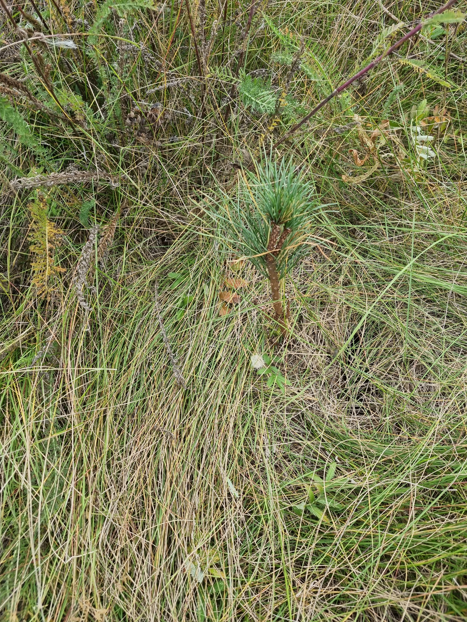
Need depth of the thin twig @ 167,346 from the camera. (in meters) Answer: I'd say 0.692 meters.
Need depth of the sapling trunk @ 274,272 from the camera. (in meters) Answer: I'd say 0.645 meters.
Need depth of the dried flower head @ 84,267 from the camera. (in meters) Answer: I'd say 0.689 meters.
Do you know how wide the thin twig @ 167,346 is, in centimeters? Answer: The thin twig @ 167,346: about 0.6 centimeters.
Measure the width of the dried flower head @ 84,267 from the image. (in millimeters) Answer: 15 millimeters, roughly.
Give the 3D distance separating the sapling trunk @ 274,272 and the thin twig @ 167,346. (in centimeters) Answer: Just about 16.8 centimeters.
